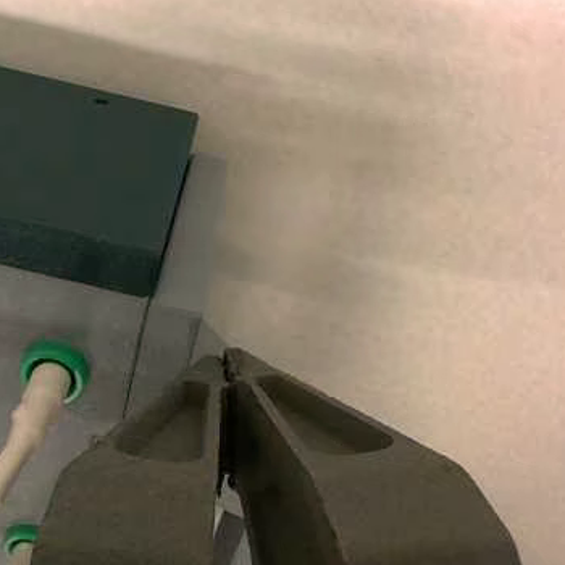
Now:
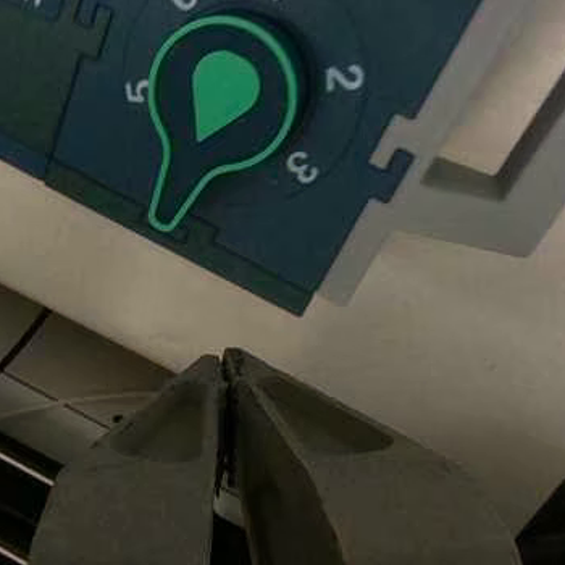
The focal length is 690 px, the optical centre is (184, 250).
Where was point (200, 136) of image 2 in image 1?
out of view
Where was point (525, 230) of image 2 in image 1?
out of view
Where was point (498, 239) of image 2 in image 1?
out of view
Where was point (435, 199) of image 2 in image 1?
out of view
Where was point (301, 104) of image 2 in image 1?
out of view
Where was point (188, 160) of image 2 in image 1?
out of view
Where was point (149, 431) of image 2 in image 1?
on the gripper
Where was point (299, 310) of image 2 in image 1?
out of view
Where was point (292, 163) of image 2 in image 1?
out of view
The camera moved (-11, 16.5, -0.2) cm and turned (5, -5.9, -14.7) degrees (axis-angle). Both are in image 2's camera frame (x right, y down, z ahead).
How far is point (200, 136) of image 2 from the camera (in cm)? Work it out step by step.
In image 1: out of view, so can't triangulate
Depth by eye ≈ 19.0 cm
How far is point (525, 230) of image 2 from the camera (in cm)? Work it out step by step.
In image 1: out of view, so can't triangulate
Depth by eye ≈ 19.1 cm
